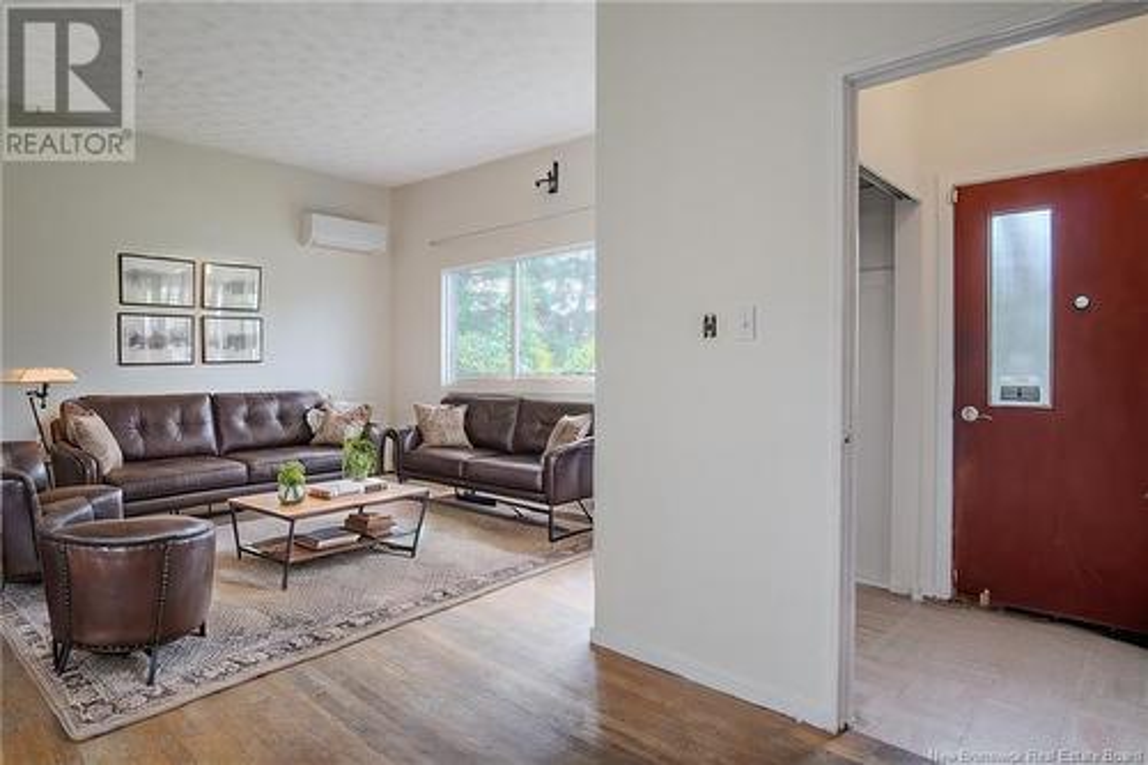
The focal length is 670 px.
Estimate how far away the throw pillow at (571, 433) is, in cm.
460.2
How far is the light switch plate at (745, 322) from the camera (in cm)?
228.3
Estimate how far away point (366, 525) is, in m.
3.817
